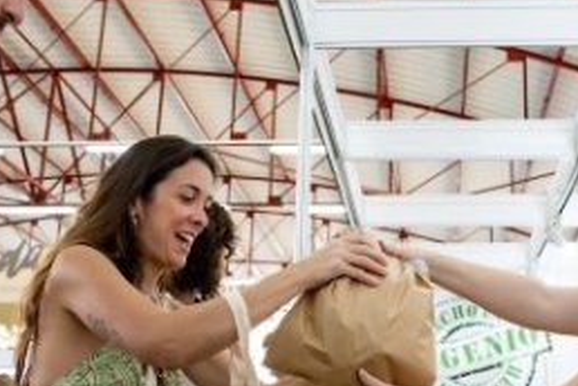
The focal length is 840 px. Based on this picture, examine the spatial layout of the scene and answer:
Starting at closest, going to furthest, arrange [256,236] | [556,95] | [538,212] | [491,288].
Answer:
[491,288] < [538,212] < [556,95] < [256,236]

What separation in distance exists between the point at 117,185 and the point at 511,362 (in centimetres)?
352

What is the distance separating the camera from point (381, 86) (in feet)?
36.4

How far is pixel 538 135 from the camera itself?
3.59m

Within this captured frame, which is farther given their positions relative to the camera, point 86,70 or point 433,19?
point 86,70

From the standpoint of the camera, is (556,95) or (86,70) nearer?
(556,95)

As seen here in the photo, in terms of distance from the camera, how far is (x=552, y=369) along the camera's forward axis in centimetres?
477

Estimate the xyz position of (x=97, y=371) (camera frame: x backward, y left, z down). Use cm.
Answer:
(-163, 36, 34)

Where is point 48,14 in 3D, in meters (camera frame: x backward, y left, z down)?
(-11.63, 3.08, -2.29)

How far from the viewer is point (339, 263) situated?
1401mm

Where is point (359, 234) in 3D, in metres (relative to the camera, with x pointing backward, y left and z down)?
(-1.47, -0.13, 0.07)

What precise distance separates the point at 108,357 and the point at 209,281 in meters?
0.72

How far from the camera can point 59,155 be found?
1645 cm

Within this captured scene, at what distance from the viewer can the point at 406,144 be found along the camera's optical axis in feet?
11.9

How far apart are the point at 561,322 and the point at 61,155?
15.0m

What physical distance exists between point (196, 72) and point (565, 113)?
17.2ft

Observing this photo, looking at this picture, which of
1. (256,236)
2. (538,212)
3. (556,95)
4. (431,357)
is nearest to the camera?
(431,357)

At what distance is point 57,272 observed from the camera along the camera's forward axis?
1.68m

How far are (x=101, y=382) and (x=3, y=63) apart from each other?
12.3m

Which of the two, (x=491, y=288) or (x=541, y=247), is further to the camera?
(x=541, y=247)

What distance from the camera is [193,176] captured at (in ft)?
6.22

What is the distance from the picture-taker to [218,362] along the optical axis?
2068mm

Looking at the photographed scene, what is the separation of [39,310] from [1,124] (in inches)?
555
